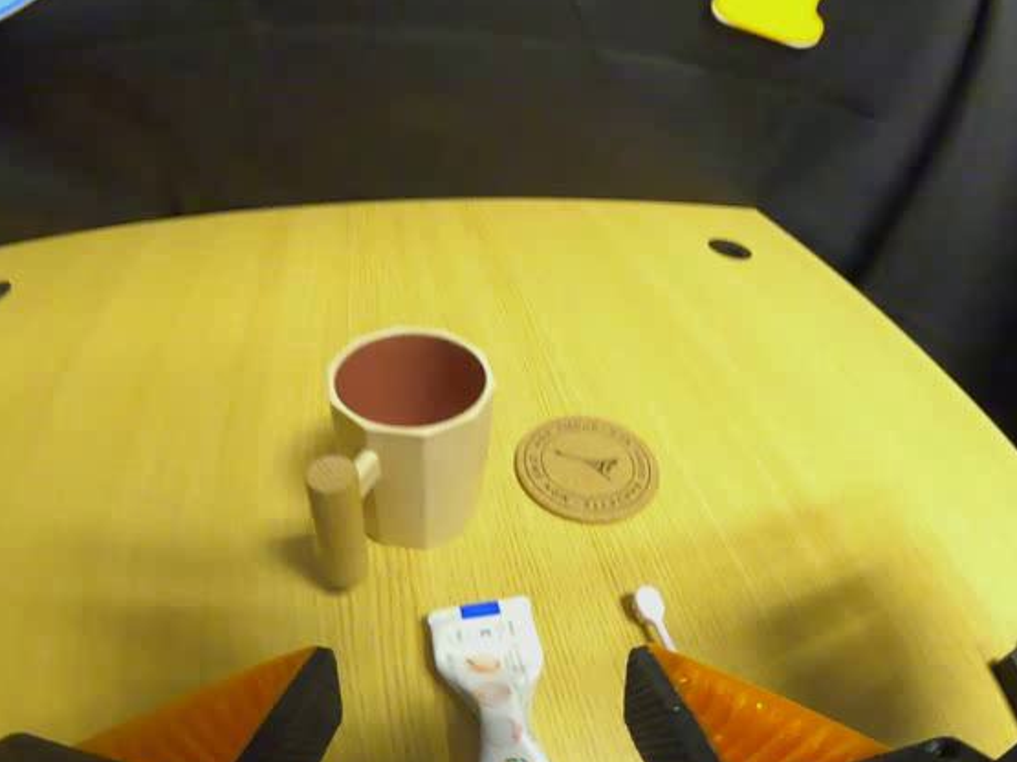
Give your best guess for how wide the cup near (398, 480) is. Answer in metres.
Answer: About 0.070 metres across.
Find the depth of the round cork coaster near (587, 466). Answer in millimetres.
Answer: Looks like 358 millimetres.
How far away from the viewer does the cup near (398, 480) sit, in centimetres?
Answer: The depth is 26.4 centimetres.
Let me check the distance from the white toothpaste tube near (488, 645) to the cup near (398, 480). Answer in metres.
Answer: 0.098 metres
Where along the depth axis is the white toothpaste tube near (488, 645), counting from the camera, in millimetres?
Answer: 253 millimetres from the camera.
